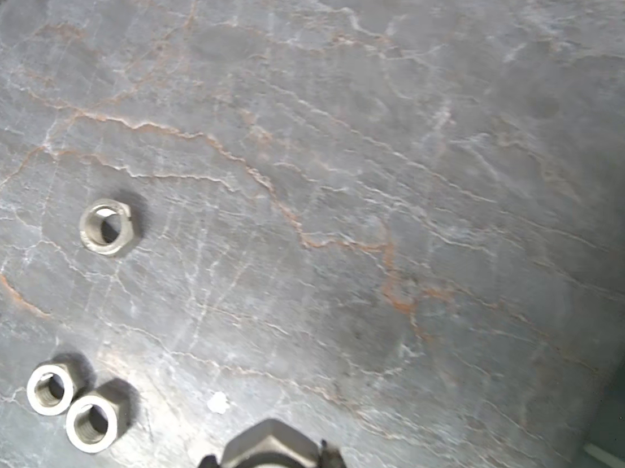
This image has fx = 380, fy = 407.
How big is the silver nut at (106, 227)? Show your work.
True size ≈ 2.5 cm
Edge pixels: (97, 200), (116, 256)
Size in the image = sqrt((116 - 97)^2 + (256 - 200)^2) = 59 px
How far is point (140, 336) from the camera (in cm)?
18.0
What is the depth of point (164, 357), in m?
0.18
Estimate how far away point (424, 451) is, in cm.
16.7
